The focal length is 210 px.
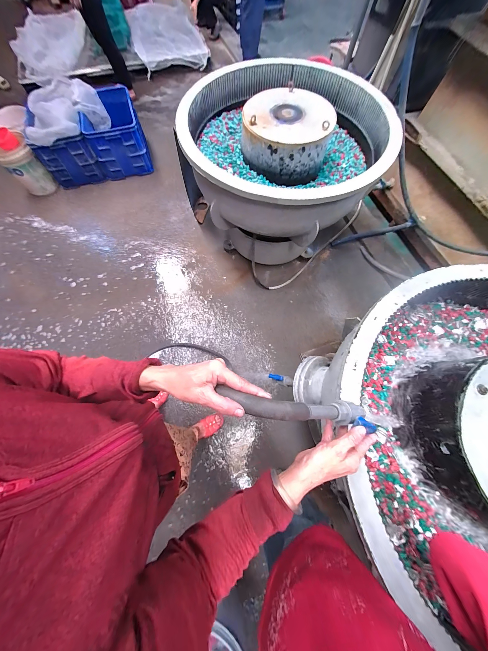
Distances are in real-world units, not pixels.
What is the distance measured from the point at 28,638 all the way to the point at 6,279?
2.30 meters

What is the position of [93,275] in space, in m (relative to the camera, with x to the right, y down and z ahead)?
(-1.140, -0.377, 1.592)

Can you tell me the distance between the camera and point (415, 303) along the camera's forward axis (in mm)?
753

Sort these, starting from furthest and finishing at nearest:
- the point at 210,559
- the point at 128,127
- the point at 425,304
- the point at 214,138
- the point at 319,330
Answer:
the point at 128,127, the point at 319,330, the point at 214,138, the point at 425,304, the point at 210,559

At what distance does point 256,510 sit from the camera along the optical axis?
0.979 ft

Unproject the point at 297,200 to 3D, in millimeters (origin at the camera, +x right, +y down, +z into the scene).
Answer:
(223, -518, 867)

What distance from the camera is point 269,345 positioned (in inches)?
55.73

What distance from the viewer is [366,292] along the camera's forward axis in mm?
1538

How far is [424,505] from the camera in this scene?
569 mm

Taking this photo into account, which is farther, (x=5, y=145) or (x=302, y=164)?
(x=5, y=145)

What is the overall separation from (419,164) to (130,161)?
2337 mm

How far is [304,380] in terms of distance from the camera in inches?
29.73

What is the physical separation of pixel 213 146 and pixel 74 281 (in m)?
1.37

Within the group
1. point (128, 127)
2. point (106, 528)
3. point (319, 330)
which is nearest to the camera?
point (106, 528)

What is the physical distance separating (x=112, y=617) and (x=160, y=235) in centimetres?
190.8

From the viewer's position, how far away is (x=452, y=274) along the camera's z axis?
617mm

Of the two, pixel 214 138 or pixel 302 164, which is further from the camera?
pixel 214 138

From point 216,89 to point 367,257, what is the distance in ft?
4.76

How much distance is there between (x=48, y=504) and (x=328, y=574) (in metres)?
0.51

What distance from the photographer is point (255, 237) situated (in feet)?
4.46

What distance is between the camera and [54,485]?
0.593ft

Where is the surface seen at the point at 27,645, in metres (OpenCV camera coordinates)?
(-0.119, 0.177, 0.116)

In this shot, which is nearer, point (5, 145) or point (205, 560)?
point (205, 560)
